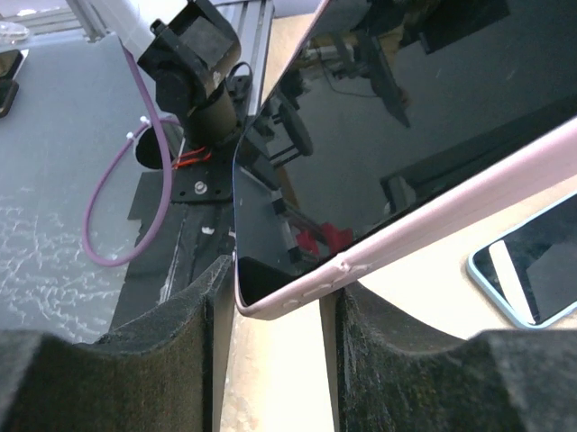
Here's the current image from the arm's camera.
The spot at [331, 334] sits deeper in the scene than the spot at [414, 242], by 3.2 centimeters.
The spot at [198, 128] sits deeper in the scene than the spot at [217, 301], by 31.3 centimeters.
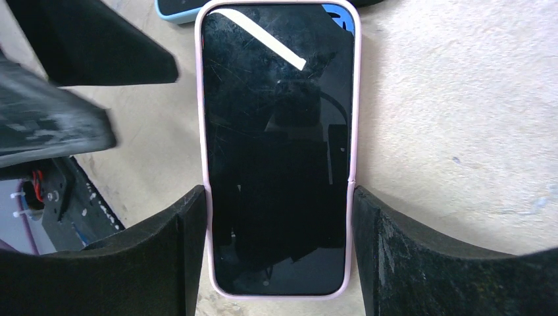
The spot at [331, 99] sits deeper in the scene than the spot at [35, 158], by 3.5 centimeters.
